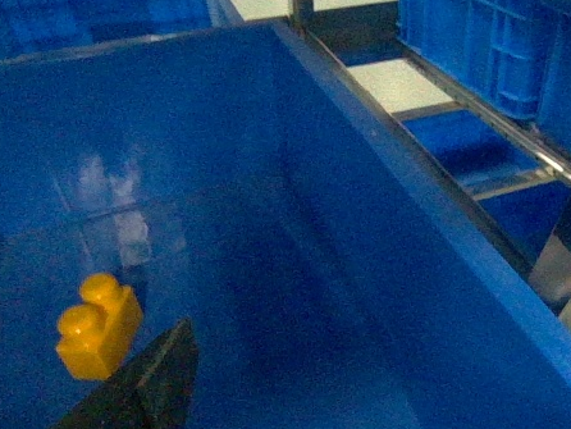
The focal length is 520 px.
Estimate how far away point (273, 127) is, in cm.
56.5
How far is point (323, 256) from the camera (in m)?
0.491
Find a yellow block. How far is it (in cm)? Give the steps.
Location: (97, 328)
Endpoints: (71, 373), (123, 286)
Size in the image = √((123 − 71)² + (373 − 286)²) = 101 px
Actual size ≈ 7.2 cm
Depth = focal length × actual size ÷ size in the image = 520 × 7.2 ÷ 101 = 37.1 cm
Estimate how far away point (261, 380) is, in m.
0.389
